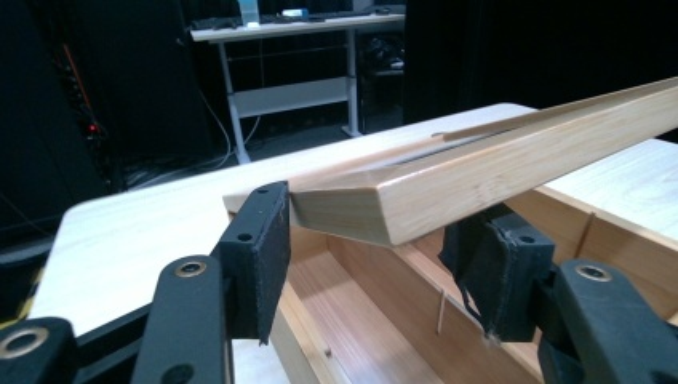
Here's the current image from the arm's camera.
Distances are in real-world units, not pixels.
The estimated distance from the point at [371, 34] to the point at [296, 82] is 69.4 centimetres.
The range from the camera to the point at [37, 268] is 124.4 centimetres.
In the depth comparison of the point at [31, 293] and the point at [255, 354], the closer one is the point at [255, 354].
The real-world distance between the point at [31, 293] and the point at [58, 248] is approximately 109.8 centimetres.
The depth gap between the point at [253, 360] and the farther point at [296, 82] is 185.8 centimetres.
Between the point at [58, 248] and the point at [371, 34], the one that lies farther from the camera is the point at [371, 34].
